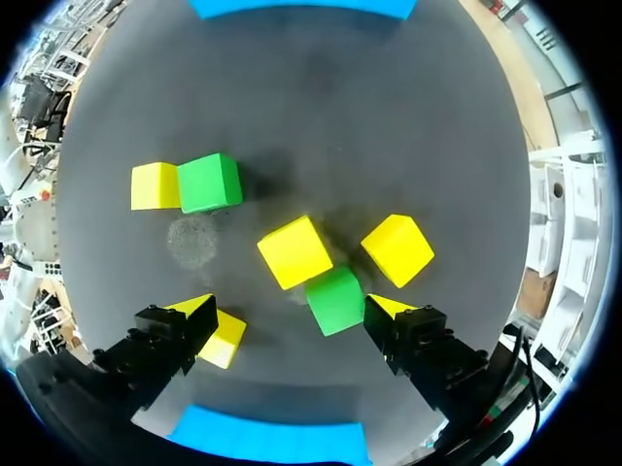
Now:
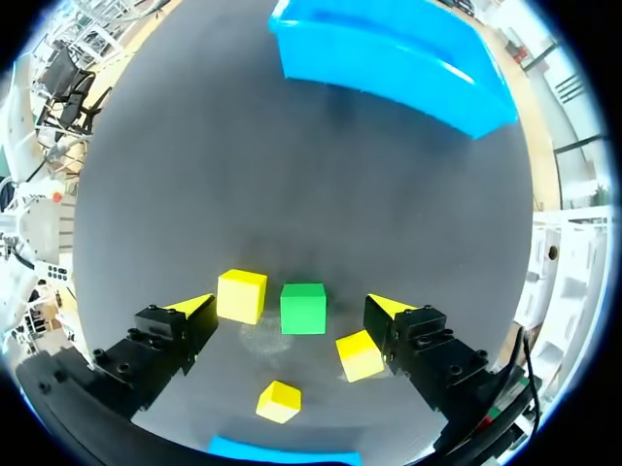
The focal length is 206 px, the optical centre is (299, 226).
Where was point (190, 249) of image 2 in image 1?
[128, 169]
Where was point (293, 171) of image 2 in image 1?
[201, 75]
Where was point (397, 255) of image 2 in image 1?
[312, 112]
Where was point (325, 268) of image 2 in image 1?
[230, 141]
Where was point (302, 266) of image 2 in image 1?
[209, 146]
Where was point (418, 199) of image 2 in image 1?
[327, 61]
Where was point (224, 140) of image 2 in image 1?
[154, 78]
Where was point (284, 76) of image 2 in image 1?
[200, 21]
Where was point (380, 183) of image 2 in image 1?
[280, 57]
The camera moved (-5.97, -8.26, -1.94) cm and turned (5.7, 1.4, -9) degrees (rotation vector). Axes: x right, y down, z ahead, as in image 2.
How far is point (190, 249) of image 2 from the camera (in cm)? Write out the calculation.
In image 1: (128, 169)
Lens distortion: too large to triangulate
Estimated depth ≈ 15.8 cm
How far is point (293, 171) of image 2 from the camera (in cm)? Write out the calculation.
In image 1: (201, 75)
Lens distortion: too large to triangulate
Estimated depth ≈ 15.2 cm
